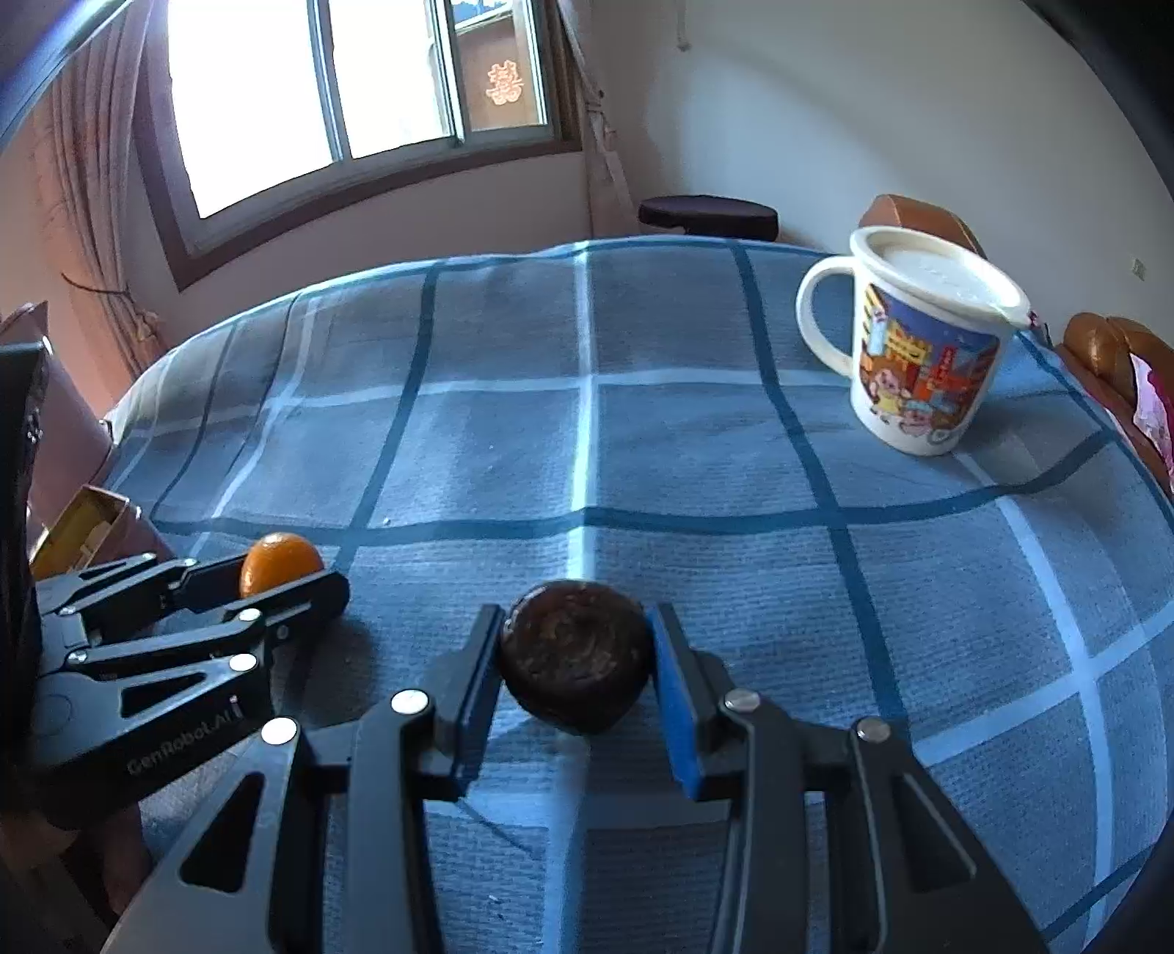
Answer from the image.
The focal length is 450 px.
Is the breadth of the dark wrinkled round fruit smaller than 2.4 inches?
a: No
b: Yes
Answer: b: Yes
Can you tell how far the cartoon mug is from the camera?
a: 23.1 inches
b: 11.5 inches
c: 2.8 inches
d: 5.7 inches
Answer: d: 5.7 inches
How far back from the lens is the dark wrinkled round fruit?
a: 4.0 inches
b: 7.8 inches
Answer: a: 4.0 inches
